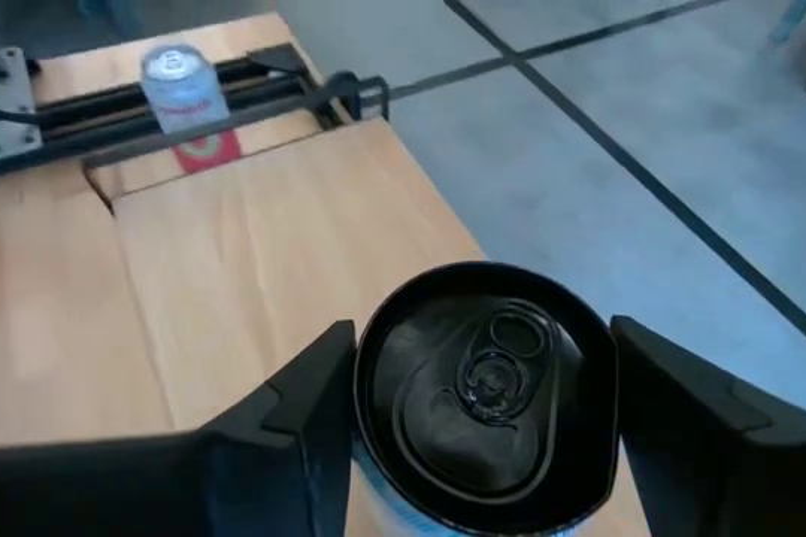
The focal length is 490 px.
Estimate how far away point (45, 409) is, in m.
0.377
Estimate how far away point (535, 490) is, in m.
0.089
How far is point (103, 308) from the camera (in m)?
0.430
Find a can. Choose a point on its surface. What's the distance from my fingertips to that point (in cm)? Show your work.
Where the fingertips would meet: pixel (478, 351), depth: about 10.9 cm
Can: pixel (178, 81), depth: about 42.9 cm
Ahead = object depth - fingertip depth = 42.9 - 10.9 = 32.0 cm
Right of the fingertips: about -23.6 cm
Down from the fingertips: about -18.6 cm
Total distance = sqrt(ahead^2 + right^2 + down^2) = sqrt(32.0^2 + (-23.6)^2 + (-18.6)^2) = 43.9 cm
